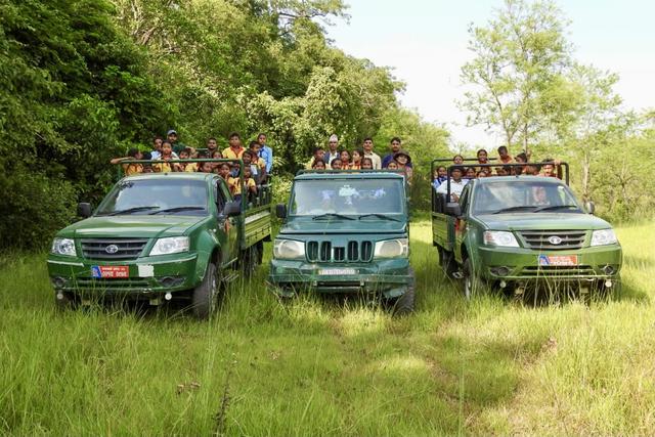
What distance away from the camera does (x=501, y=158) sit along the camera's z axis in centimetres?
1233

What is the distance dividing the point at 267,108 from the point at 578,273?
24.1 m

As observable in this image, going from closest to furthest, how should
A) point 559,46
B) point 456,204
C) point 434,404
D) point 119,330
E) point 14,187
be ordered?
point 434,404 < point 119,330 < point 456,204 < point 14,187 < point 559,46

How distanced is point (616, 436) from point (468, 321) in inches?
124

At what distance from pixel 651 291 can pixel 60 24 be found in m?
14.0

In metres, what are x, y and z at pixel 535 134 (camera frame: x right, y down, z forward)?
(13.93, -5.61, 41.38)

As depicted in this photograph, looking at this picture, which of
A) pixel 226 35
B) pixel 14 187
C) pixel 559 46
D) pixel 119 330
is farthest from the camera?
pixel 559 46

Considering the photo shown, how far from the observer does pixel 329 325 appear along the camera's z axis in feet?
22.8

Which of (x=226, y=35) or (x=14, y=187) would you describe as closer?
(x=14, y=187)

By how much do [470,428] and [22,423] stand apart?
2890 millimetres

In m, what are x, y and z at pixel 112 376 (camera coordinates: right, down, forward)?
(-1.66, 1.21, 4.75)

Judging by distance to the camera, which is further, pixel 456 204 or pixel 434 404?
pixel 456 204

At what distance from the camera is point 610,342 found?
16.6ft

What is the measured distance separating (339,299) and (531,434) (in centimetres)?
432

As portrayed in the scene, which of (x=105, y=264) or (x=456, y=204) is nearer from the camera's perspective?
(x=105, y=264)

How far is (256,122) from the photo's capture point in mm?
30281

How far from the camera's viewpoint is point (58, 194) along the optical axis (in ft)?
42.5

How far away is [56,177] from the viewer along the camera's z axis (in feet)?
46.6

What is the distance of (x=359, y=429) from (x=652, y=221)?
23171 mm

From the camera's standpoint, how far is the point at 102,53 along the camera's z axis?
17578 mm

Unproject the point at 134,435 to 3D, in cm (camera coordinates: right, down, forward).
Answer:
(-113, 127, 363)

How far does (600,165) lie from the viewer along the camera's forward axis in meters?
41.5

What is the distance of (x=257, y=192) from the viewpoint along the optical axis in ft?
37.8
